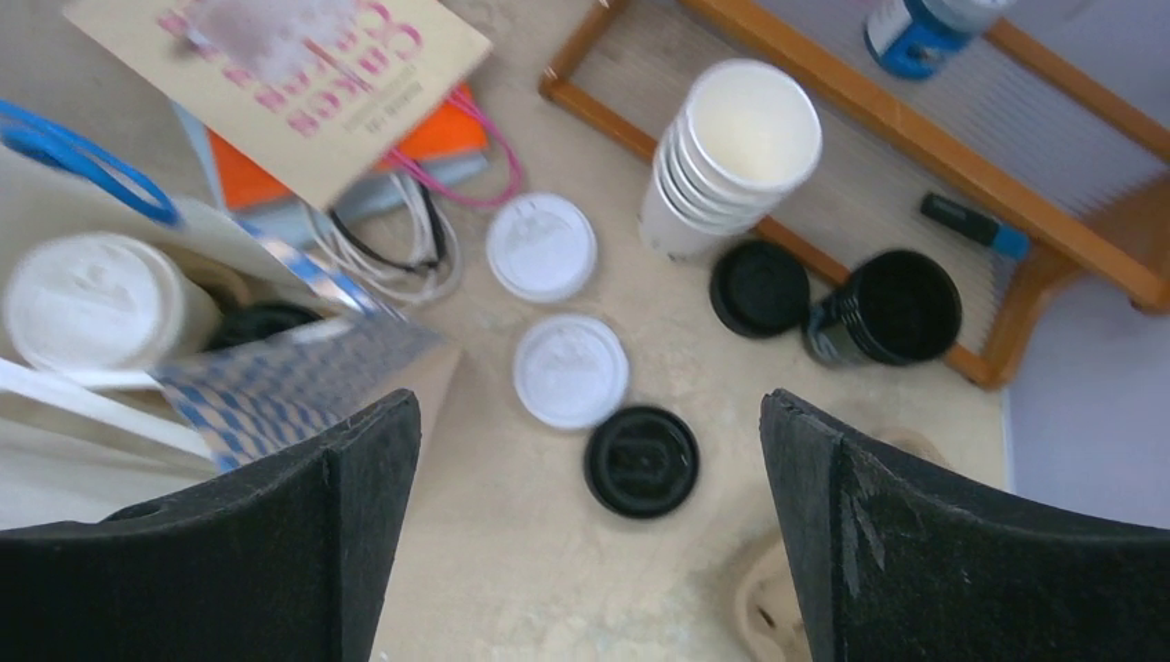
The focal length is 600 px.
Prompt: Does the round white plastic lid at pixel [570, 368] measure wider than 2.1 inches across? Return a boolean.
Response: True

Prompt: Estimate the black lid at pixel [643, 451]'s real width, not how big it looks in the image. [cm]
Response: 8.6

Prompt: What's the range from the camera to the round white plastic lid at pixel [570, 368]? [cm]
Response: 48.9

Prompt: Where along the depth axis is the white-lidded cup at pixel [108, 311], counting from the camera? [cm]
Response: 33.5

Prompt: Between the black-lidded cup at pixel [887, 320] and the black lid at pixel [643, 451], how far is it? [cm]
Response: 22.9

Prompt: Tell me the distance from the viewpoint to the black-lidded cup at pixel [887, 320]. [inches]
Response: 19.2

